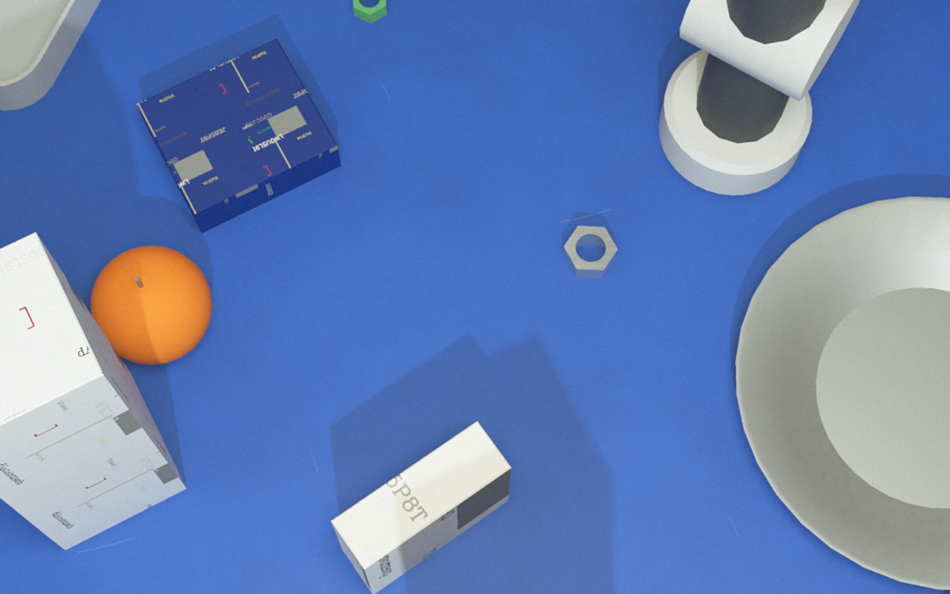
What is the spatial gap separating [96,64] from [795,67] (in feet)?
1.345

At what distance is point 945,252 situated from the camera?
0.860 metres

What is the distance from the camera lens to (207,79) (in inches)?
34.54

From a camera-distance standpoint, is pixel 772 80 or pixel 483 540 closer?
pixel 772 80

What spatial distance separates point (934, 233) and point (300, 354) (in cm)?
35.4

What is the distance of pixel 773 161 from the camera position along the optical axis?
85.5cm

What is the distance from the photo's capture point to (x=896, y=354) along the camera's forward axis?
0.847 meters

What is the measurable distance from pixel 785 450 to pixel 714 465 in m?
0.039

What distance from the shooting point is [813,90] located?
0.908 meters

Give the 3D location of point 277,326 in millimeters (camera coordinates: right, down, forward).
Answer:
(-108, 16, 856)

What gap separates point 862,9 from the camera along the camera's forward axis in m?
0.927

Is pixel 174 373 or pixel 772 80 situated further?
pixel 174 373

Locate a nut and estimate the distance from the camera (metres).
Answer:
(589, 237), 0.867 metres

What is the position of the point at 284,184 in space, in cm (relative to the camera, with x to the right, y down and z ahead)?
(-10.6, -6.3, 87.3)

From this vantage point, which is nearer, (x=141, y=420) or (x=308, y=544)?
(x=141, y=420)

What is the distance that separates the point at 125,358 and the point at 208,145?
0.412ft

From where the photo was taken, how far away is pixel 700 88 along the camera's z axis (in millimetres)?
849

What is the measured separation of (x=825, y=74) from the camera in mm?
912
